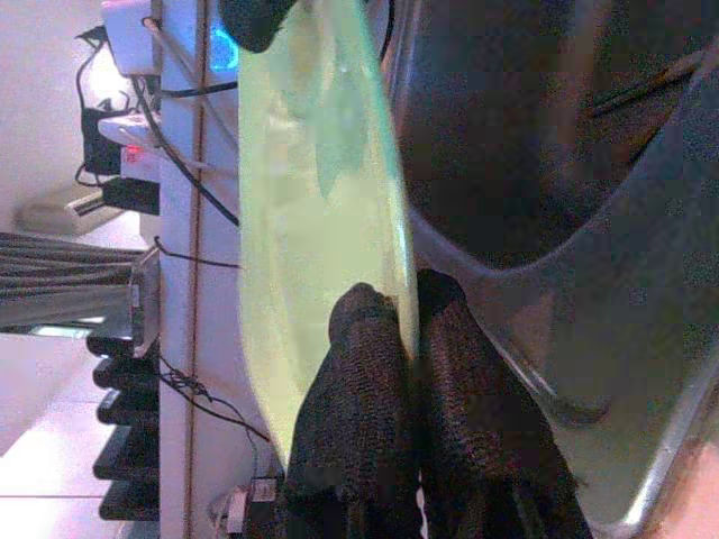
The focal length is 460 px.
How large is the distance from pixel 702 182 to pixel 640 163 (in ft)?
0.07

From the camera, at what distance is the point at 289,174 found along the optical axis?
198mm

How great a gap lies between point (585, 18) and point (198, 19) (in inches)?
14.95

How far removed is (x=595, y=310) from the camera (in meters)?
0.14

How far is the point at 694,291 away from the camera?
10.3 centimetres

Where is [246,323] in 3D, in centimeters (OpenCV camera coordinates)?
(-6.2, 2.6, 24.2)

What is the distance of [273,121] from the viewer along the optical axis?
0.20 metres

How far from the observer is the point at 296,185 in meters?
0.20

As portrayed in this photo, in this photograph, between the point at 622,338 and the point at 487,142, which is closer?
the point at 622,338

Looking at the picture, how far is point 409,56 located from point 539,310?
1.110 ft

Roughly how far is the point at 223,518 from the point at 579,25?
782 millimetres

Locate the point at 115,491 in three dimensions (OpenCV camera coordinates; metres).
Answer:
(-0.394, 0.345, 0.721)

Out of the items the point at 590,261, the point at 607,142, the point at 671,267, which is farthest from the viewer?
the point at 607,142

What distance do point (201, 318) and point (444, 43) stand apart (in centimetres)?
41.7

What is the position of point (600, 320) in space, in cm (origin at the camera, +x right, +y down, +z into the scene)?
(7.0, 1.3, 13.3)

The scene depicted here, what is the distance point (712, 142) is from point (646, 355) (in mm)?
53

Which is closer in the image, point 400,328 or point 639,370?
point 400,328

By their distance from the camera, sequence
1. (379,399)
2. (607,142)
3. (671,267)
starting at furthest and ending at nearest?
(607,142)
(671,267)
(379,399)

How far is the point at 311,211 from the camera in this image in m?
0.19

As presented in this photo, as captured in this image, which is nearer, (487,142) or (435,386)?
(435,386)

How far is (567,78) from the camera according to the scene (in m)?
0.42

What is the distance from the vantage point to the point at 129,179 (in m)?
0.56

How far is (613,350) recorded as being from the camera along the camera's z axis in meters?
0.13
